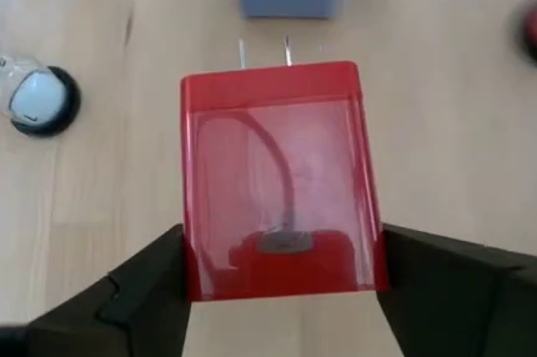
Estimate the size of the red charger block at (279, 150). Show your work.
Physical size ≈ 5.3 cm
Opposite edges: (275, 68), (288, 295)
Size in pixels = √((288 − 275)² + (295 − 68)²) = 227 px
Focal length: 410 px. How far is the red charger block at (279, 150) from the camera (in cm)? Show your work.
Distance from the camera = focal length × physical size ÷ size in pixels = 410 × 5.3 ÷ 227 = 9.6 cm
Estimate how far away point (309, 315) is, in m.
0.208
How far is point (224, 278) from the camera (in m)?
0.090
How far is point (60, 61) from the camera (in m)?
0.264
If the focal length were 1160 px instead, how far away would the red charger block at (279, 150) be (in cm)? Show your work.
Distance from the camera = focal length × physical size ÷ size in pixels = 1160 × 5.3 ÷ 227 = 27.1 cm
